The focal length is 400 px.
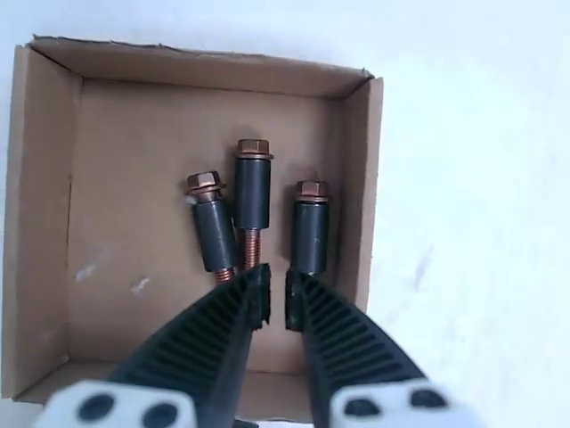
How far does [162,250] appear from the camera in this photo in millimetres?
203

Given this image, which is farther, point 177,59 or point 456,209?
point 456,209

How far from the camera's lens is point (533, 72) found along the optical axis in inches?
7.96

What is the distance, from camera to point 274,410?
18.1 cm

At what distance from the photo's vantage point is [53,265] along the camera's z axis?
19.3cm

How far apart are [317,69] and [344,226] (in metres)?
0.073

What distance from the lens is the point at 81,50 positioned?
0.527ft

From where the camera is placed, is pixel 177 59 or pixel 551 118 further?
pixel 551 118

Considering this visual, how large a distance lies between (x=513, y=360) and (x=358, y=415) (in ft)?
0.603

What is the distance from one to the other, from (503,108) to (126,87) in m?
0.187

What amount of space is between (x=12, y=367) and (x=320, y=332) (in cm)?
14.7

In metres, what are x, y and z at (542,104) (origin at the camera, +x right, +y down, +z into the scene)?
(0.126, -0.055, 0.204)

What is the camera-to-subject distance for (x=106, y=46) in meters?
0.157

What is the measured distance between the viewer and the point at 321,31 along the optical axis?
0.647ft

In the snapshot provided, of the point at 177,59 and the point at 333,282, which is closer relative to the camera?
the point at 177,59

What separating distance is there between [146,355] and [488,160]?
18.6cm

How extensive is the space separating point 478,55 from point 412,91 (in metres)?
0.037

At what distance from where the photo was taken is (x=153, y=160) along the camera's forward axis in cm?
19.8

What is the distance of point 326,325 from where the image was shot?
0.103 metres

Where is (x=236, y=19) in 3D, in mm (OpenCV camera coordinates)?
(-28, -95, 196)

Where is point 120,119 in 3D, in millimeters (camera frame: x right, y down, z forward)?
(-84, -46, 196)
